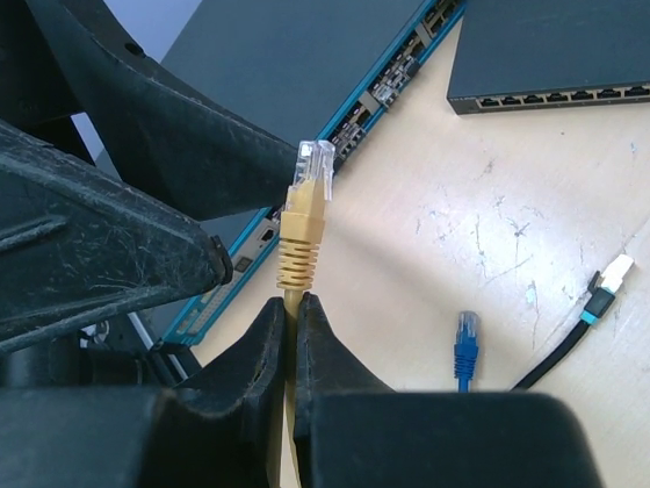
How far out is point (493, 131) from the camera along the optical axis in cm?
33.2

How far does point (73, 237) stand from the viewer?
0.340ft

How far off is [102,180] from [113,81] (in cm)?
6.7

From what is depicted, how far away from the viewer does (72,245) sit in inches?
4.12

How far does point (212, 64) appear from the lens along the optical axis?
1.565 feet

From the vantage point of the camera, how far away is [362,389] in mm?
76

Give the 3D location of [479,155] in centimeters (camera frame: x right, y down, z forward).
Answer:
(11.1, -6.4, 33.3)

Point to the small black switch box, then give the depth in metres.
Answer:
(564,47), 0.293 metres

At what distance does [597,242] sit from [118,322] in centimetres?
46.6

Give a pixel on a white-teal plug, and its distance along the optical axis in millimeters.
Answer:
(604, 289), 261 millimeters

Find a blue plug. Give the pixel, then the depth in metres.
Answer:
(468, 342), 0.291 metres

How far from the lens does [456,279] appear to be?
1.046 ft

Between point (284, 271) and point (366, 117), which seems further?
point (366, 117)

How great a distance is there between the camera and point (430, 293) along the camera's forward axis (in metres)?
0.33

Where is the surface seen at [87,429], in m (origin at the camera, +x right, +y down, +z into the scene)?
(-0.017, 0.013, 0.032)

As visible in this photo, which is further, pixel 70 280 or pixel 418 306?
pixel 418 306

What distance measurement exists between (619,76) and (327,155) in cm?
22.7

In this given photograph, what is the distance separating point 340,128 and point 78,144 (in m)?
0.24

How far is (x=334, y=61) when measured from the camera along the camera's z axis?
14.96 inches

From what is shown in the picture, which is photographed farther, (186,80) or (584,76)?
(186,80)
